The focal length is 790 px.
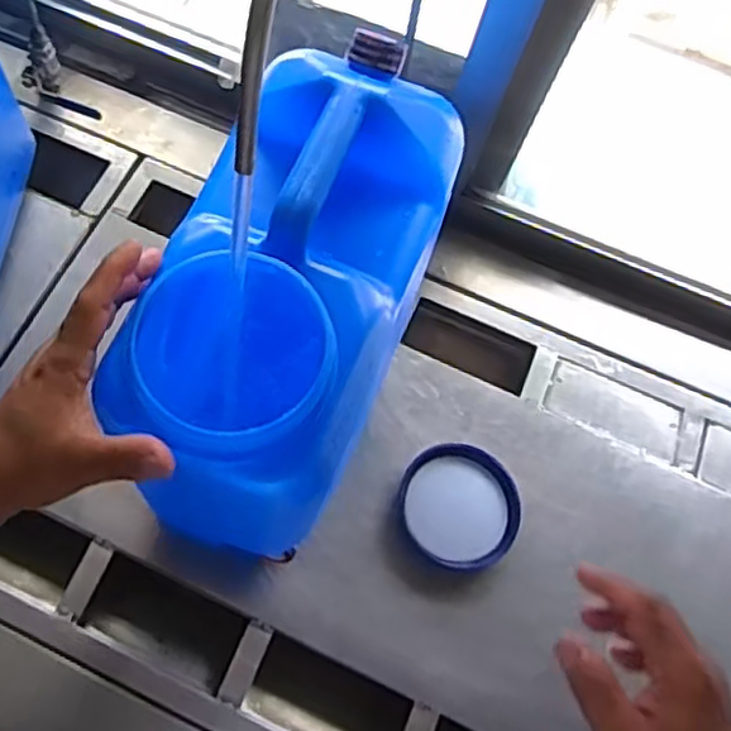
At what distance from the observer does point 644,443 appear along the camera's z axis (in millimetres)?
880

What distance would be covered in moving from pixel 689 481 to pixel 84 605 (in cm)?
62.5

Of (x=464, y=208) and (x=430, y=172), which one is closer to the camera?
(x=430, y=172)

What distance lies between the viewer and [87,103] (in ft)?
3.038

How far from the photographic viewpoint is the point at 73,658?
2.451ft

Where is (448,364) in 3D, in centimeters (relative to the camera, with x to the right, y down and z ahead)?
(8.7, -0.7, 88.3)

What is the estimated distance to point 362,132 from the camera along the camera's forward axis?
1.658ft

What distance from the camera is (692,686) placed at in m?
0.419

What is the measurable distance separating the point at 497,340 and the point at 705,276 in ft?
0.879

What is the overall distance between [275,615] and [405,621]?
126 mm

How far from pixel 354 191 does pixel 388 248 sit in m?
0.046

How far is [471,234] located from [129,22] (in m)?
0.470

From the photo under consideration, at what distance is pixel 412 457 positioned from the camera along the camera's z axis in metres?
0.841

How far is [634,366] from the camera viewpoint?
911mm

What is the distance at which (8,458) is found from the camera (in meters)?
0.404

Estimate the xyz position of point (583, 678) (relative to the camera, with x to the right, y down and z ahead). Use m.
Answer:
(0.111, 0.160, 0.443)

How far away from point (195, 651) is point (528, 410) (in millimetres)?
420

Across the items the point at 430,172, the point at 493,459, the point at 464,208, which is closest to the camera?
the point at 430,172

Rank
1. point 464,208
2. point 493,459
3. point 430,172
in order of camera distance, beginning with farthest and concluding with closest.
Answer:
point 464,208 > point 493,459 > point 430,172

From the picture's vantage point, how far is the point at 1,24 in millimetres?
963

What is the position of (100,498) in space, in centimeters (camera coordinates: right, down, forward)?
(-26.4, 12.6, 77.7)
